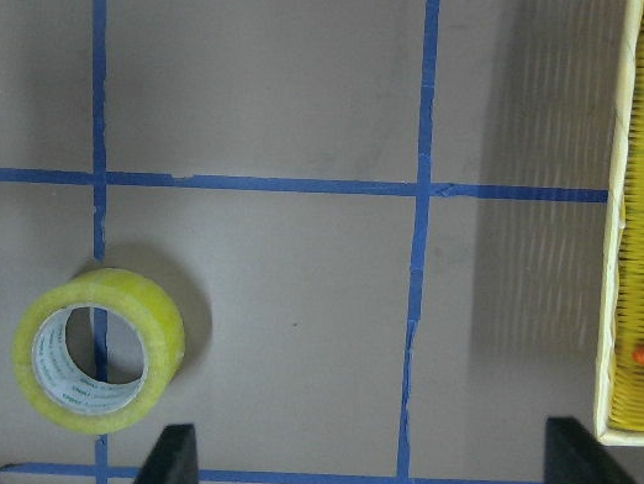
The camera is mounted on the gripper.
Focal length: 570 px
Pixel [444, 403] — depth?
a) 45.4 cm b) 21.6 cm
a) 45.4 cm
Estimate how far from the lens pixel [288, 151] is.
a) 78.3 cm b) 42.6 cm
b) 42.6 cm
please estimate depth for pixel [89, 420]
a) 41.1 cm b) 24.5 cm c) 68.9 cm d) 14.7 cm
a) 41.1 cm
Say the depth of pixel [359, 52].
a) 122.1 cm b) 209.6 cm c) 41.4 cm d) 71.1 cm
c) 41.4 cm
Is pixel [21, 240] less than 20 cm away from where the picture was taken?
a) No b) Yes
a) No
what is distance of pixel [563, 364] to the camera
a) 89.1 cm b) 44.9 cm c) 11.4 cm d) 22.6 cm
b) 44.9 cm
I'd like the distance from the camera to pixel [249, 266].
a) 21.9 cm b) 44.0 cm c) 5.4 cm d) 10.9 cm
b) 44.0 cm
